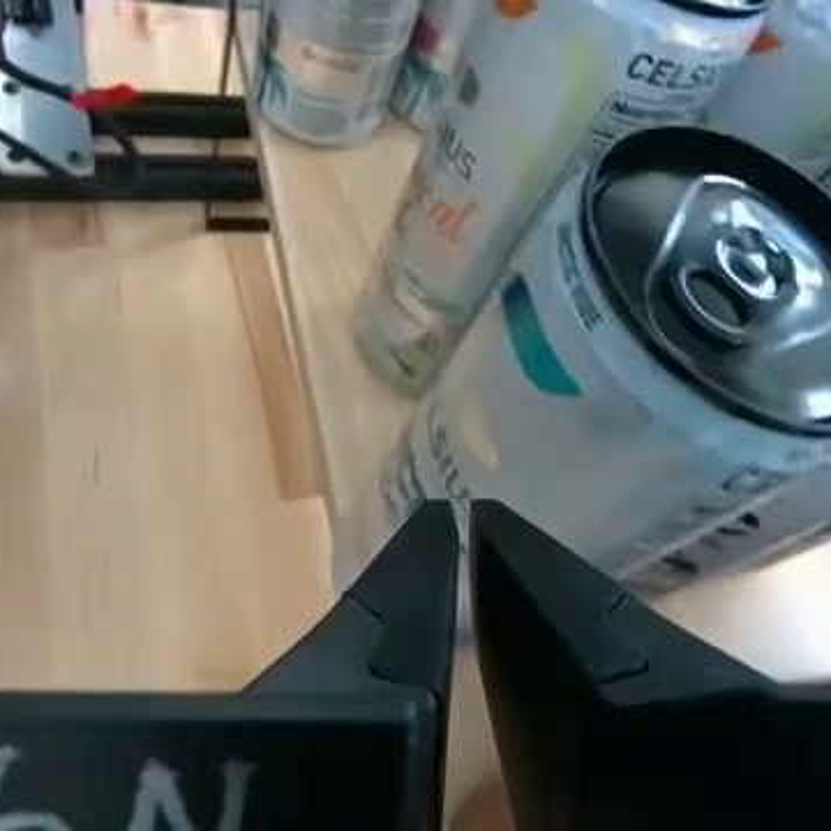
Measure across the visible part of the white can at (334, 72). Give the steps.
Real span ~ 5.4 cm
Edge pixels: (257, 72), (395, 72)
Span in the image = 395 - 257 = 138 px
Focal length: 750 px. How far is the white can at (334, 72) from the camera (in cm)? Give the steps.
Depth = focal length * real span / span in the image = 750 * 5.4 / 138 = 29.3 cm
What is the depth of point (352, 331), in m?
0.273
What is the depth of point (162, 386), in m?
0.400
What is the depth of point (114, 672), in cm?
32.9
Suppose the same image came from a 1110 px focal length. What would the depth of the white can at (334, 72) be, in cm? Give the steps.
Depth = focal length * real span / span in the image = 1110 * 5.4 / 138 = 43.4 cm
